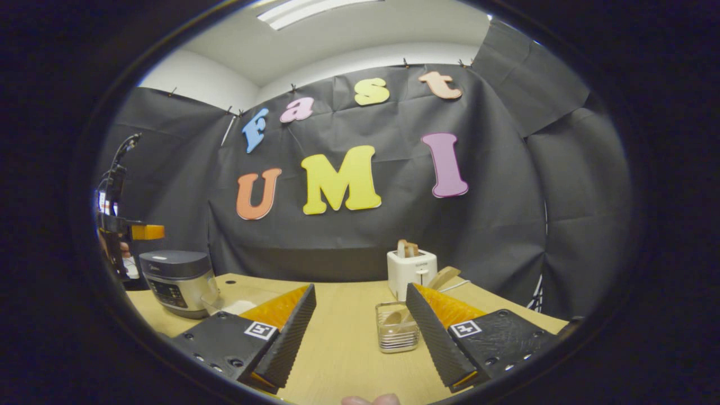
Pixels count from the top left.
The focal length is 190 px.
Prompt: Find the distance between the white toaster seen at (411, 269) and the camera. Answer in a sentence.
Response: The range from the camera to the white toaster seen at (411, 269) is 45.8cm.

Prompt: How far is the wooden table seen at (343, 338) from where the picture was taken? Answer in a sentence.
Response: The estimated depth of the wooden table seen at (343, 338) from the camera is 31.7cm.

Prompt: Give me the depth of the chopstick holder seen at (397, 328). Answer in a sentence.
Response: Along the camera's viewing axis, the chopstick holder seen at (397, 328) is 24.1cm out.

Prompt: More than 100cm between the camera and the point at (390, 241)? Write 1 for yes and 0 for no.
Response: 0

